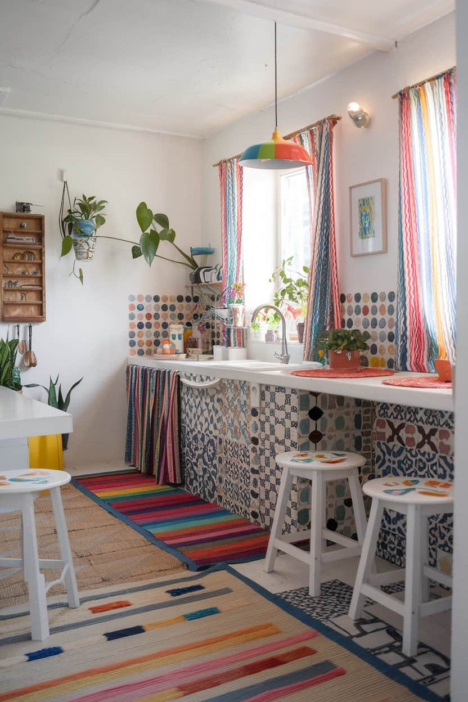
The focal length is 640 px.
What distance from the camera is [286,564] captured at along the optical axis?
9.72 ft

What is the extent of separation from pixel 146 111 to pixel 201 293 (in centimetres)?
150

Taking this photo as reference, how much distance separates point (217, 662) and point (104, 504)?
2.01 meters

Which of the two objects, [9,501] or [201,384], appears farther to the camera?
[201,384]

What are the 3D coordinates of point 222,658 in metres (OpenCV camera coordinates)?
(-0.04, 1.03, 2.14)

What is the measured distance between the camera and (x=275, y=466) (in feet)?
10.8

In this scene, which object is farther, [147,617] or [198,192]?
[198,192]

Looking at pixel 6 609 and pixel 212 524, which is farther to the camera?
pixel 212 524

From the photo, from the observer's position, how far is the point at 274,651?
217 centimetres

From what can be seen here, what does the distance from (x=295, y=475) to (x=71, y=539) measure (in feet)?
4.43

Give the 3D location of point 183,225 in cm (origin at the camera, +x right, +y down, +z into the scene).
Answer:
(-43, -106, 541)

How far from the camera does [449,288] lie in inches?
120

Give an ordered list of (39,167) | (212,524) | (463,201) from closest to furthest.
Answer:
(463,201) < (212,524) < (39,167)

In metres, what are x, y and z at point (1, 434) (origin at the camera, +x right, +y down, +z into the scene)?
(-0.79, 0.28, 2.16)

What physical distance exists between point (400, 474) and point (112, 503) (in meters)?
1.88

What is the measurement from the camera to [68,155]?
193 inches

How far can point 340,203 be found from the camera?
12.6 feet

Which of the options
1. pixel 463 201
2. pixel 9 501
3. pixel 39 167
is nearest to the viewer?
pixel 463 201

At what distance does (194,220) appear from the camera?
215 inches

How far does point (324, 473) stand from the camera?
2.60 meters

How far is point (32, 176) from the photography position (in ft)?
15.6

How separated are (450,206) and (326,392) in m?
1.08

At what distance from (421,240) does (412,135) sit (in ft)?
1.76
